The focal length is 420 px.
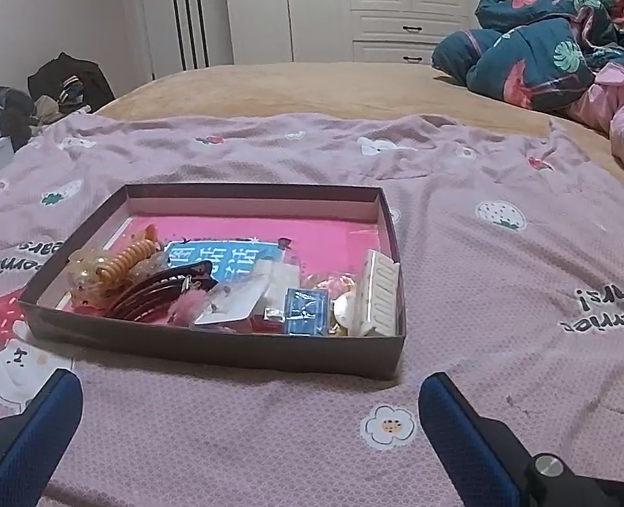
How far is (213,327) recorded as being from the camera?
0.880 ft

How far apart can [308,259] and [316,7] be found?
8.285ft

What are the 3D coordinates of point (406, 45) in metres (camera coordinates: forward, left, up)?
(2.456, -0.659, 1.354)

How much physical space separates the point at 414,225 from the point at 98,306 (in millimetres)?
316

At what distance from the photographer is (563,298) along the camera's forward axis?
1.095ft

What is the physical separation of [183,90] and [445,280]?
1158 millimetres

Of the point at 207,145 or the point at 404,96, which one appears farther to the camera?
the point at 404,96

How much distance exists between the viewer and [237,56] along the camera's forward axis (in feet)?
8.39

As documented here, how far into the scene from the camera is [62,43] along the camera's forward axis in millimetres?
2086

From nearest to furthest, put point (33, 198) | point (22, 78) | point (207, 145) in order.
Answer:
point (33, 198)
point (207, 145)
point (22, 78)

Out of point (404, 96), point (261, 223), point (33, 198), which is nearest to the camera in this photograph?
point (261, 223)

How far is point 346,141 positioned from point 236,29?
7.513ft

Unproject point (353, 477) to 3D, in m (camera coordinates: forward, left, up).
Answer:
(0.209, -0.027, -0.124)

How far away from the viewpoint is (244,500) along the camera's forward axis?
195mm

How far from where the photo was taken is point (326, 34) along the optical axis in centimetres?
245.7

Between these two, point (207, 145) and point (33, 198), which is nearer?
point (33, 198)

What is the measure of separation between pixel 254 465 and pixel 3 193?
0.59m

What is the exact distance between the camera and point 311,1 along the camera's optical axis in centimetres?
233.7

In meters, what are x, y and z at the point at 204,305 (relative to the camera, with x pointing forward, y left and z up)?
(0.287, 0.076, -0.037)

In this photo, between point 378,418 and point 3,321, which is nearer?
point 378,418

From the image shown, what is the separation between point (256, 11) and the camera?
2387 mm

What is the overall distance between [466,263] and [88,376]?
0.34m

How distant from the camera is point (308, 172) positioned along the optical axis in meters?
0.54
